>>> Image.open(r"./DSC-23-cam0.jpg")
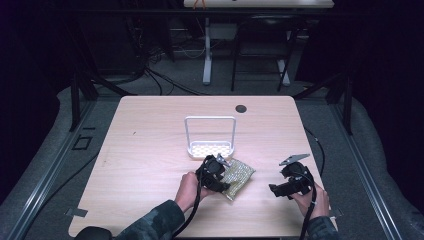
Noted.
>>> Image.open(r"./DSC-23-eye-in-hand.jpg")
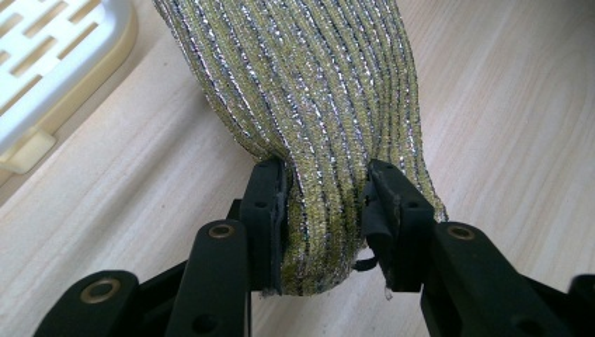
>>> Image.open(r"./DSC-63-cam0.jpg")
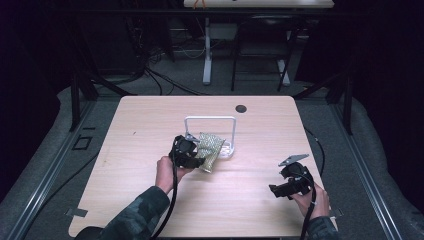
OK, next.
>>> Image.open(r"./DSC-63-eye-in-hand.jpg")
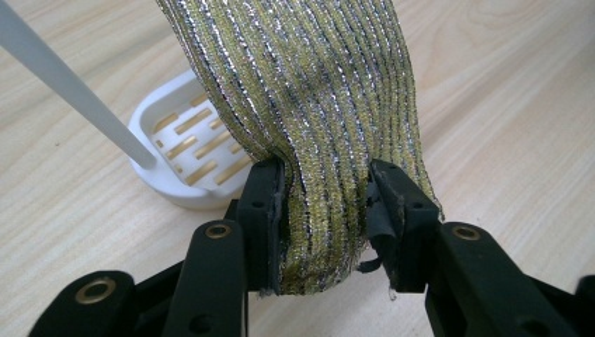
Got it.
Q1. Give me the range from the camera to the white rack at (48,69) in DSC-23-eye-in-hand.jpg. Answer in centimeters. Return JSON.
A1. {"answer_cm": 12.5}

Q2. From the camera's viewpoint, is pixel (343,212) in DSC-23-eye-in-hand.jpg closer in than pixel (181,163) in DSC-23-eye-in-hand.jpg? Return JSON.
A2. {"answer": true}

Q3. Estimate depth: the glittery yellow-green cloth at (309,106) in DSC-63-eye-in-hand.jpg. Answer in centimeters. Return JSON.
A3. {"answer_cm": 8.8}

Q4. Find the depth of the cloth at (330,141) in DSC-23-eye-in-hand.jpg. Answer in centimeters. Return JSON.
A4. {"answer_cm": 8.9}

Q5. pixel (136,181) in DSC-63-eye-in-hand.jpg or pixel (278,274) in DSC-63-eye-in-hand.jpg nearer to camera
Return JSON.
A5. {"answer": "pixel (278,274) in DSC-63-eye-in-hand.jpg"}

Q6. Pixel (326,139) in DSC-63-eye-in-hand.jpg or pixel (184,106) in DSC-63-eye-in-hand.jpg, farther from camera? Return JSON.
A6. {"answer": "pixel (184,106) in DSC-63-eye-in-hand.jpg"}

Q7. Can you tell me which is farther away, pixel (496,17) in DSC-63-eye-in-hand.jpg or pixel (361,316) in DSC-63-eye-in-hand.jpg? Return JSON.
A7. {"answer": "pixel (496,17) in DSC-63-eye-in-hand.jpg"}

